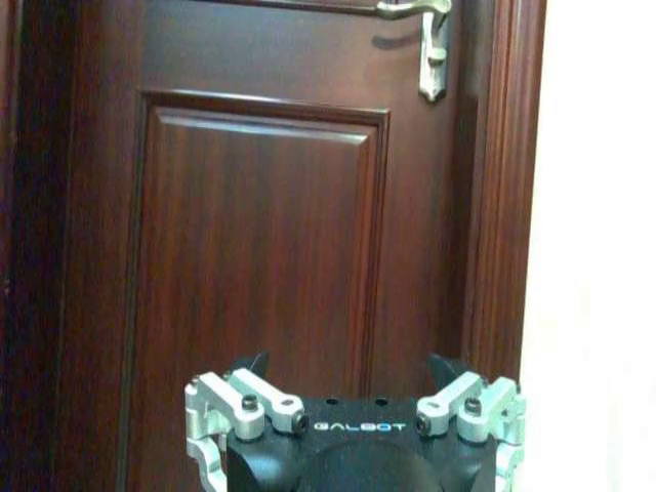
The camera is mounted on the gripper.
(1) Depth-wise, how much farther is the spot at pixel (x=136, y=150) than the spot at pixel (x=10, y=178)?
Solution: ~0.097 metres
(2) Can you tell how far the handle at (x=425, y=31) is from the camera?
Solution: ~0.559 metres
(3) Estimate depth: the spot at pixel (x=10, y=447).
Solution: ~0.516 metres
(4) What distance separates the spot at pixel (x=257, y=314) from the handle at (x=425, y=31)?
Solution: ~0.461 metres
